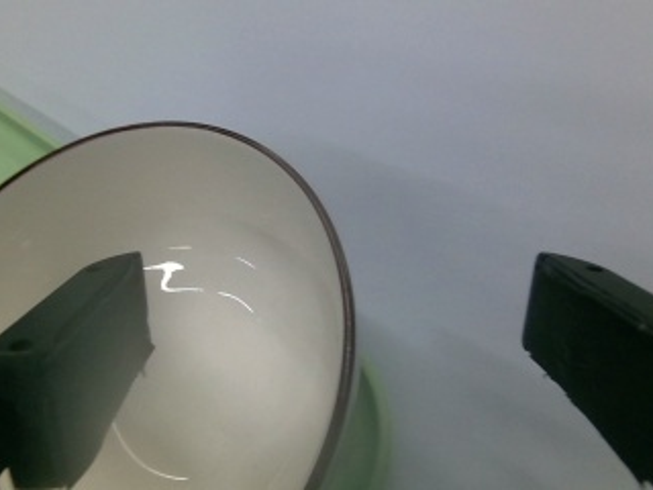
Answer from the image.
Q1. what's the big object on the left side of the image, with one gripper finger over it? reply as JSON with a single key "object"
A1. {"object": "bowl"}

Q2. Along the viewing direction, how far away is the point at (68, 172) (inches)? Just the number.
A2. 4.8

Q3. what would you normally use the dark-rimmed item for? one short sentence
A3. It's normally used to hold or serve food.

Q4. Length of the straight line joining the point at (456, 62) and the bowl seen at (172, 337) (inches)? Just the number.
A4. 6.3

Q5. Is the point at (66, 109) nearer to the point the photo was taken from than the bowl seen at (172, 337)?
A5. Nope

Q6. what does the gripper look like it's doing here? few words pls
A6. Reaching to grasp a bowl's rim

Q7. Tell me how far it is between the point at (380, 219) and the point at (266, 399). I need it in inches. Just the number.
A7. 2.9

